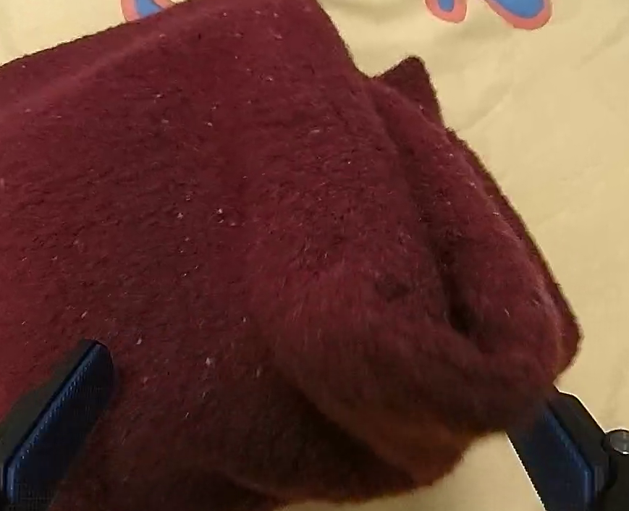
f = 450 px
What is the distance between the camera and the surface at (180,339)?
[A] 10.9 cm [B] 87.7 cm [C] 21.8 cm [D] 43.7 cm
[A] 10.9 cm
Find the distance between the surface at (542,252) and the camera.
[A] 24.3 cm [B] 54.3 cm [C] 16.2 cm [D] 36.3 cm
[A] 24.3 cm
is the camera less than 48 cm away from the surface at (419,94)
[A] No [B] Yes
[B] Yes
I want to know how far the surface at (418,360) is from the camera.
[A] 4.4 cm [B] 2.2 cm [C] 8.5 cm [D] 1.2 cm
[C] 8.5 cm
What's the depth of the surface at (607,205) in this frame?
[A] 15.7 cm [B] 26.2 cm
[B] 26.2 cm
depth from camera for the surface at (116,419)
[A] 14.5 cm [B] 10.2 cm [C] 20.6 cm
[B] 10.2 cm
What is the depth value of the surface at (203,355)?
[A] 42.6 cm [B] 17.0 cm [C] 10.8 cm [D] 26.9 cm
[C] 10.8 cm
